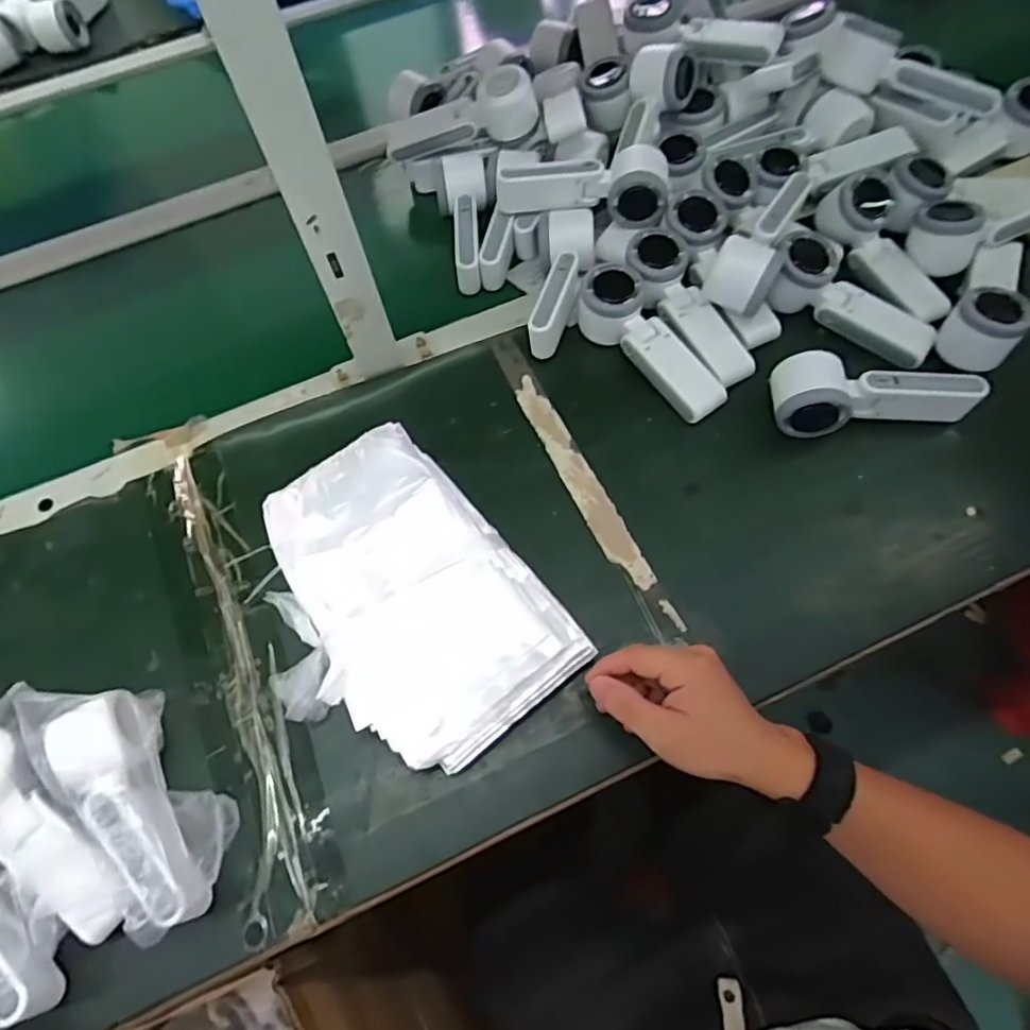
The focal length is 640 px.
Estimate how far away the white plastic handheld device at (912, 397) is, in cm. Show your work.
Edges: (771, 405), (989, 382)
Actual size ≈ 18.3 cm
Size in pixels = √((989 - 771)² + (405 - 382)²) = 219 px
Depth = focal length · actual size / size in pixels = 640 · 18.3 / 219 = 53.5 cm
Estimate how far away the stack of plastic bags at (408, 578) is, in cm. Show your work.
Edges: (293, 480), (507, 730)
Actual size ≈ 25.5 cm
Size in pixels = √((507 - 293)² + (730 - 480)²) = 329 px
Depth = focal length · actual size / size in pixels = 640 · 25.5 / 329 = 49.6 cm
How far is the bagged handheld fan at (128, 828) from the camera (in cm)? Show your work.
Edges: (13, 685), (167, 933)
Actual size ≈ 20.0 cm
Size in pixels = √((167 - 13)² + (933 - 685)²) = 292 px
Depth = focal length · actual size / size in pixels = 640 · 20.0 / 292 = 43.8 cm
